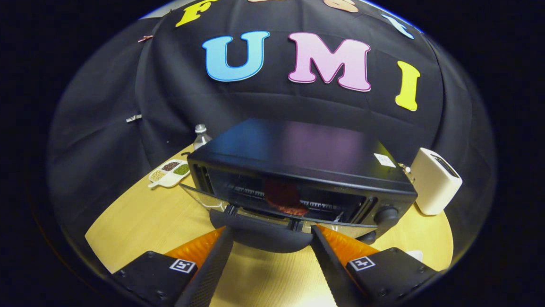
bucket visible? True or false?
False
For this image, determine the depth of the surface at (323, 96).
About 609 mm
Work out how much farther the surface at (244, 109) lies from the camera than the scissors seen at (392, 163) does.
I don't see the scissors anywhere in the frame.
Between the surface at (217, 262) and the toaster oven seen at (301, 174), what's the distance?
About 131 mm
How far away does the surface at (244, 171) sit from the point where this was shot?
About 182 mm
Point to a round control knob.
(387, 214)
